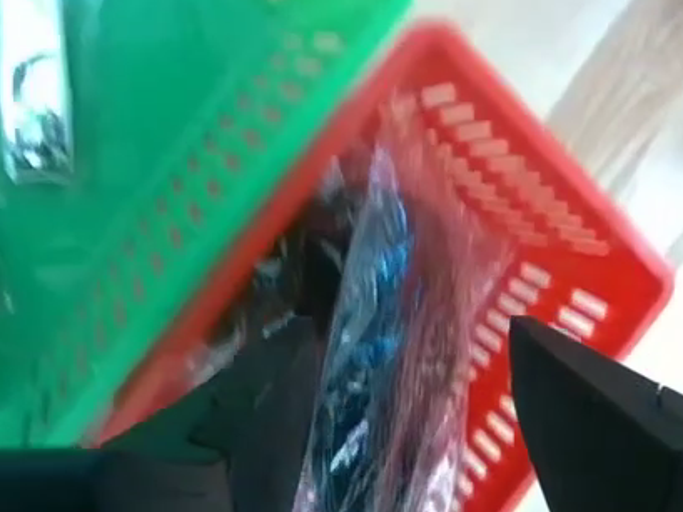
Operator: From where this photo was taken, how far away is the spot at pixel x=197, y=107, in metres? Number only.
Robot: 0.15
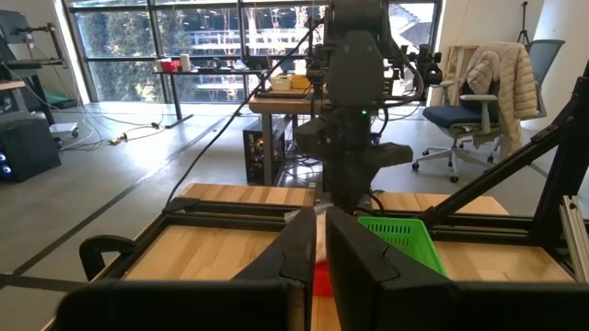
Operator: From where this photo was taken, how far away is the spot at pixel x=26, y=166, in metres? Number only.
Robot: 2.88
